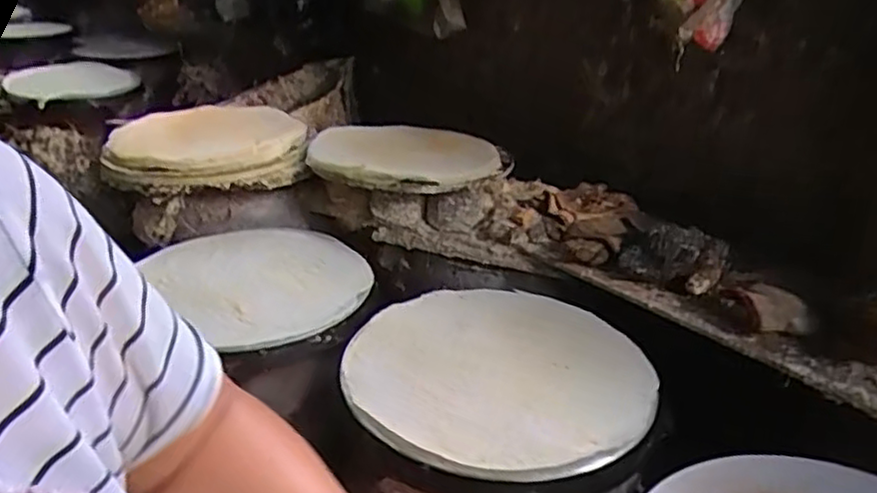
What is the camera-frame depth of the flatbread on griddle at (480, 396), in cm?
81.8
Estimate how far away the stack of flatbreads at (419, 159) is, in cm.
127.9
